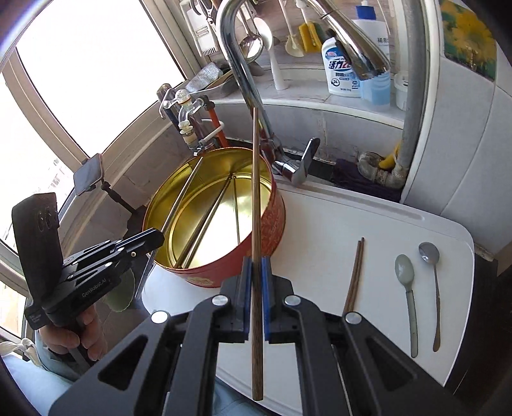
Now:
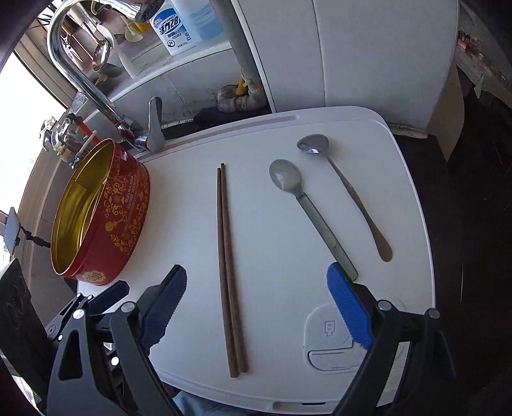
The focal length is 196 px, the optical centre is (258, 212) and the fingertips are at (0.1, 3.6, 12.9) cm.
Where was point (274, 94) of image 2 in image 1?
[413, 188]
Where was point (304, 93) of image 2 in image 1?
[432, 198]
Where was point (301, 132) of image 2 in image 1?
[422, 236]
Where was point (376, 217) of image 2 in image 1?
[442, 321]
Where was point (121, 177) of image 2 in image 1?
[274, 209]
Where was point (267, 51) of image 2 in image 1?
[430, 154]
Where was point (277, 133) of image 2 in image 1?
[405, 228]
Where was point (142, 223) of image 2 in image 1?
[271, 254]
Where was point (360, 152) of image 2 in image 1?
[452, 270]
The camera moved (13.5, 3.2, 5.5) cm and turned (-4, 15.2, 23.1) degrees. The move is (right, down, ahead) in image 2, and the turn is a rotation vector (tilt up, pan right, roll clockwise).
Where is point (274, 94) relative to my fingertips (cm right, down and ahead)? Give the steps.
Same point in image 1: (413, 188)
Lens distortion: too large to triangulate
Estimated depth ≈ 27.4 cm
Right of the camera ≈ 2.6 cm
Down from the camera ≈ -19.0 cm
Offset = (right, down, depth) − fingertips = (2.6, -19.0, 27.4) − (0.1, 3.6, 12.9) = (2.5, -22.6, 14.5) cm
Would closing now pinch that exact spot? no
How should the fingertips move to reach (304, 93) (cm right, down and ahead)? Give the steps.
Same point in image 1: (432, 198)
Lens distortion: too large to triangulate
Estimated depth ≈ 26.0 cm
Right of the camera ≈ 7.2 cm
Down from the camera ≈ -18.6 cm
Offset = (right, down, depth) − fingertips = (7.2, -18.6, 26.0) − (0.1, 3.6, 12.9) = (7.1, -22.2, 13.1) cm
Would closing now pinch that exact spot? no
